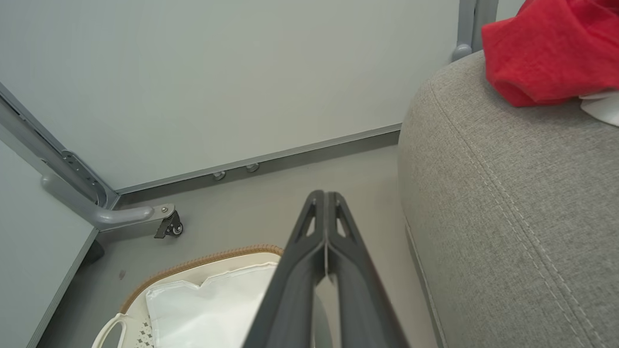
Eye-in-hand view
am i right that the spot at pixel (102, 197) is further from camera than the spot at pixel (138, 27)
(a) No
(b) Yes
(b) Yes

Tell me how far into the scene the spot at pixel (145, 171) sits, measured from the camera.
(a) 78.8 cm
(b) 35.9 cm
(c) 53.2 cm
(a) 78.8 cm

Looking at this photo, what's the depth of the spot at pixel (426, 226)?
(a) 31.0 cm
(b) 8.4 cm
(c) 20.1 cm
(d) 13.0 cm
(a) 31.0 cm

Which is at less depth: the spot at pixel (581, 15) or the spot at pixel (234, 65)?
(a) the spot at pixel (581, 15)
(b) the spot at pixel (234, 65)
(a) the spot at pixel (581, 15)

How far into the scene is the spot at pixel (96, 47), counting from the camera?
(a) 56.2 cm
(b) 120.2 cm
(a) 56.2 cm

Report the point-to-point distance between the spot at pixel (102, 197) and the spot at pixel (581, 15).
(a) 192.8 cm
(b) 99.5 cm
(b) 99.5 cm

